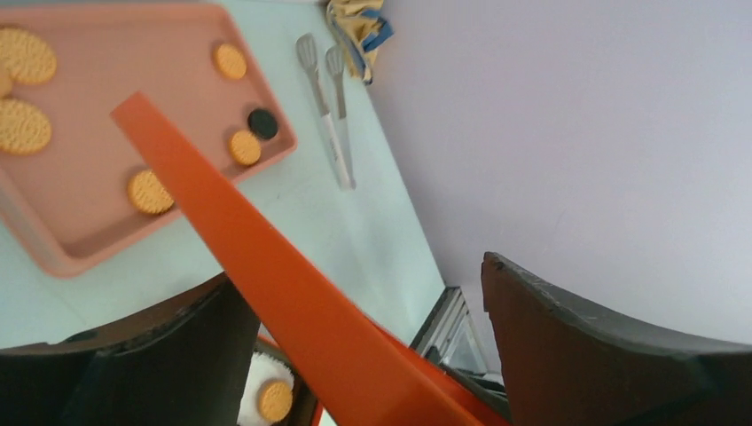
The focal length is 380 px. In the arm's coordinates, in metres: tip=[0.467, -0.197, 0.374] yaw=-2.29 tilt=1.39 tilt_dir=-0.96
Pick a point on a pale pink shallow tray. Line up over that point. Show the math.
Pale pink shallow tray: pixel (131, 48)
Where the gripper would land: (83, 322)
Offset right in the image ≈ -0.028 m, ignoring height (the point only appears right of the landing spot because of the viewpoint)
Offset up in the image ≈ 0.299 m
Image right, in the arm's axes = (cos(yaw), sin(yaw)) = (cos(-2.29), sin(-2.29)) = (-0.659, -0.752)
Image up, in the arm's axes = (-sin(yaw), cos(yaw)) = (0.752, -0.659)
Move = offset right * image right + offset up * image up = -0.028 * (-0.659, -0.752) + 0.299 * (0.752, -0.659) = (0.243, -0.176) m
New position = tip + move = (0.467, -0.197) + (0.243, -0.176) = (0.710, -0.373) m
Distance to move = sqrt(0.243^2 + (-0.176)^2) = 0.300 m
Lined up to begin with (within 0.02 m)? 0.300 >= 0.02, so no
